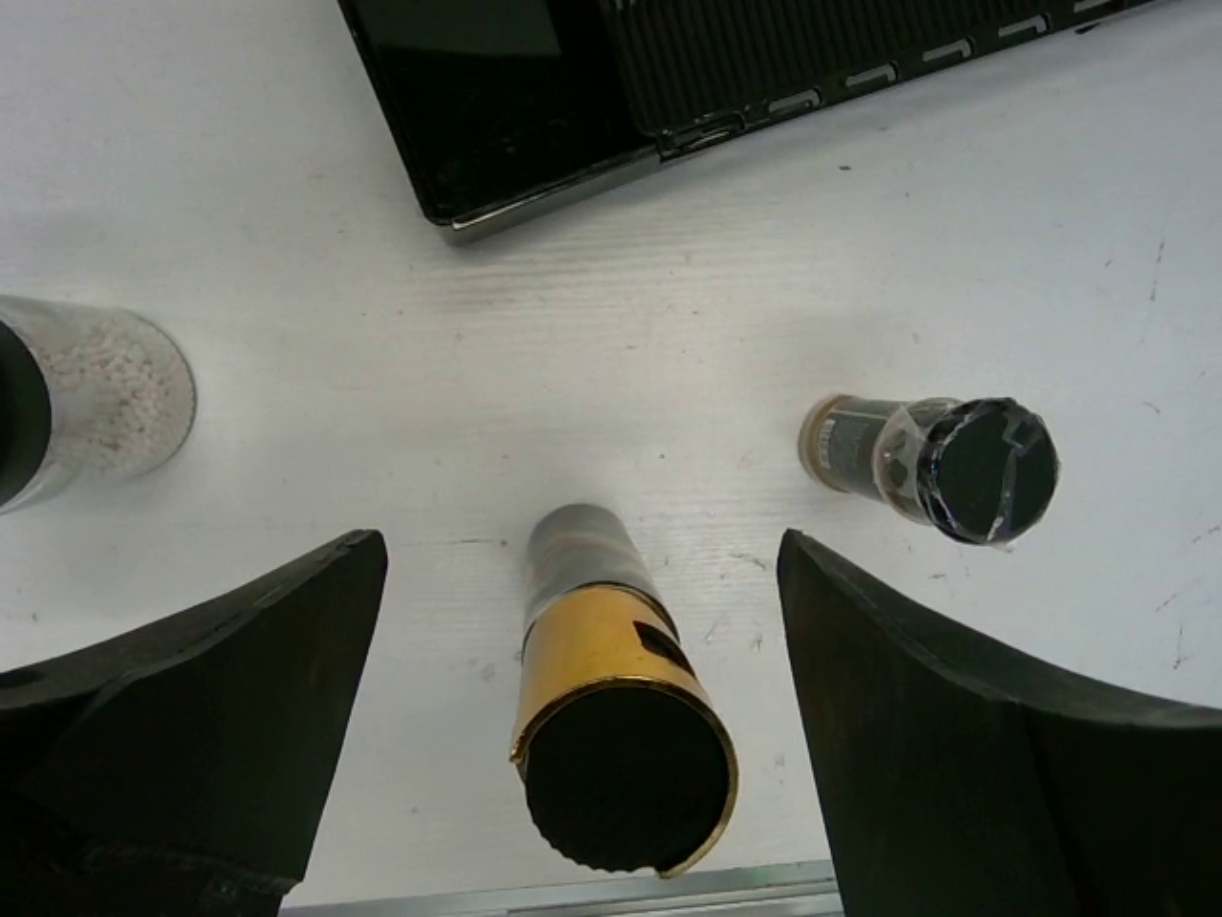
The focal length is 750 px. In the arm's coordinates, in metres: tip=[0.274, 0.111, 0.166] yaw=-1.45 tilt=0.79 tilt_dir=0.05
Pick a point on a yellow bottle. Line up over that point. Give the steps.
Yellow bottle: at (608, 640)
Where the gripper would land: (570, 473)
Gap right in the image ≈ 0.006 m
Gap up in the image ≈ -0.018 m
Image right, in the arm's axes = (cos(yaw), sin(yaw)) = (cos(-1.45), sin(-1.45)) = (0.121, -0.993)
Image up, in the arm's axes = (-sin(yaw), cos(yaw)) = (0.993, 0.121)
Move = gap right × image right + gap up × image up = 0.006 × (0.121, -0.993) + (-0.018) × (0.993, 0.121) = (-0.017, -0.008) m
Target = tip + move = (0.274, 0.111) + (-0.017, -0.008) = (0.257, 0.103) m
Distance to move = √((-0.017)² + (-0.008)²) = 0.019 m
Lined up to begin with (within 0.02 m)? 0.019 < 0.02, so yes
